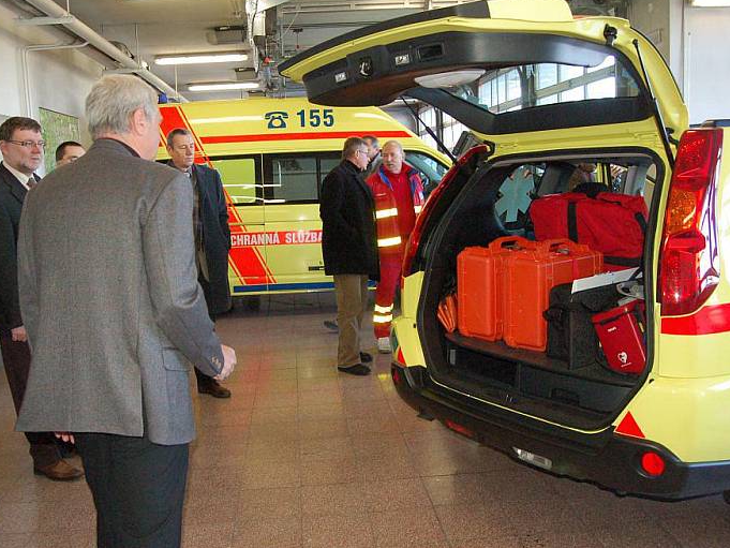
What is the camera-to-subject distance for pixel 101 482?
1946 millimetres

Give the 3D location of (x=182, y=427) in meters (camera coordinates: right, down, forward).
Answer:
(-0.50, 0.42, 1.89)

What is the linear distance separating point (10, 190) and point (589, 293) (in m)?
2.76

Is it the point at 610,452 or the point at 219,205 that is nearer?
the point at 610,452

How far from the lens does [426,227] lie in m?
3.39

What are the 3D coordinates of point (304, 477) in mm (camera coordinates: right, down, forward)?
(-305, 1032, 3491)

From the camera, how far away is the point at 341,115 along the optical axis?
7720mm

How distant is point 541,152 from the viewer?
2.94 metres

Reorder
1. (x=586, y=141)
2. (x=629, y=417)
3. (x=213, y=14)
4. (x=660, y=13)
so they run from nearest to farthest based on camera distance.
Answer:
(x=629, y=417) < (x=586, y=141) < (x=660, y=13) < (x=213, y=14)

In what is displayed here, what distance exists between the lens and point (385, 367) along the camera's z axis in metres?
5.42

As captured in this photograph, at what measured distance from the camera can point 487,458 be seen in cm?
361

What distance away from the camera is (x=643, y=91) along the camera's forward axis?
93.9 inches

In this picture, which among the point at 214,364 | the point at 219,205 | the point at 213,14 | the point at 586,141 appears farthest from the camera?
the point at 213,14

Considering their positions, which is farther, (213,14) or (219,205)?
(213,14)

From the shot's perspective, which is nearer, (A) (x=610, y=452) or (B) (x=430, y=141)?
(A) (x=610, y=452)

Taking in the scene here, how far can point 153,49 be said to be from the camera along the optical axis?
12.6 metres

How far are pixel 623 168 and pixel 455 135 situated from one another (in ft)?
42.3

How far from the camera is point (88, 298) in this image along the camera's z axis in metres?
1.78

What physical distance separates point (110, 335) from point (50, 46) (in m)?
7.54

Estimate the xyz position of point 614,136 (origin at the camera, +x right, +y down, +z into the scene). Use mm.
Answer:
(949, -522, 2643)

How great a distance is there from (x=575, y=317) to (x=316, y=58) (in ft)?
4.79

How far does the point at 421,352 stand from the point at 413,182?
9.34 ft

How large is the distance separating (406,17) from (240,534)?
2.17 m
